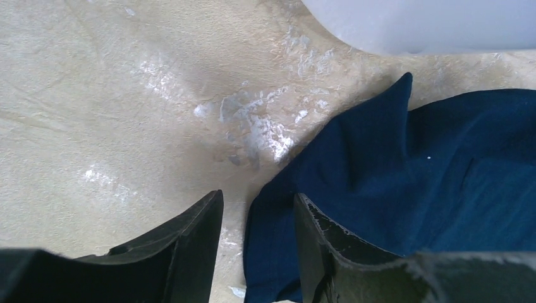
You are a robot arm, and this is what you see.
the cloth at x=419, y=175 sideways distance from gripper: right 3.7 inches
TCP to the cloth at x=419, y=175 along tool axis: 0.6 inches
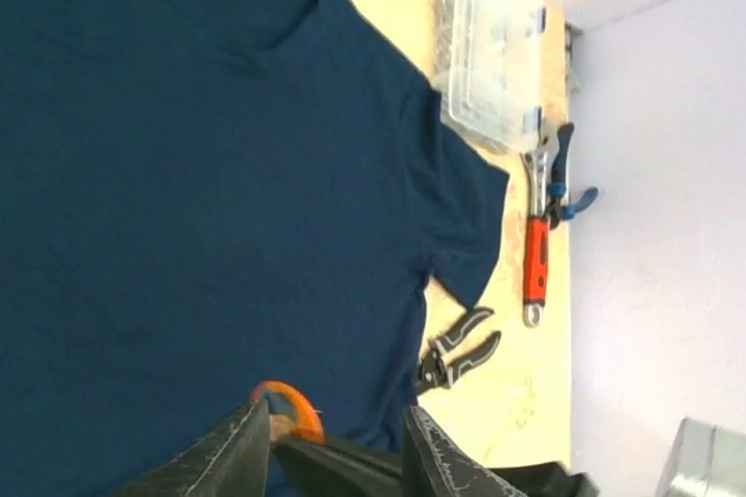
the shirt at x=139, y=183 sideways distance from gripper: left 5.9 inches
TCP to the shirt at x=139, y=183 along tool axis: 10.3 inches
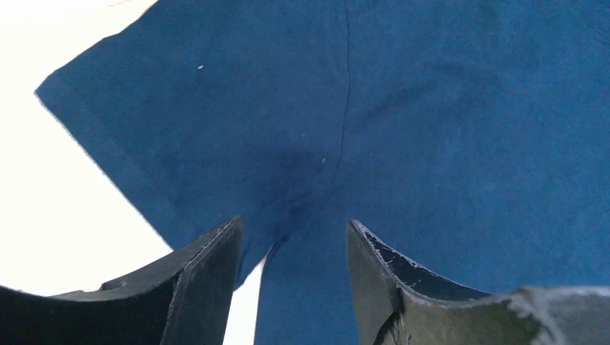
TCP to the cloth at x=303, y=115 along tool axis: 3.2 inches
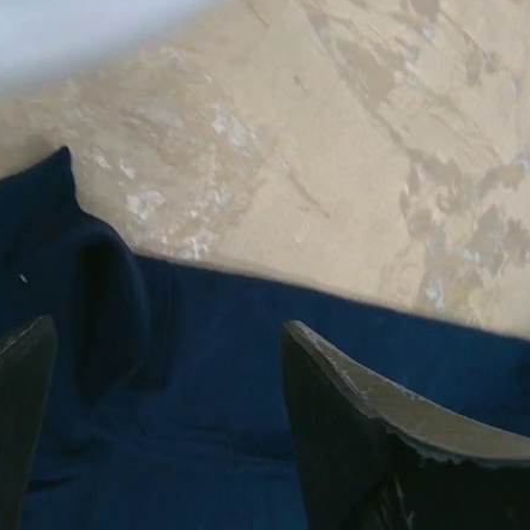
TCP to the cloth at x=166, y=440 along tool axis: 0.5 inches
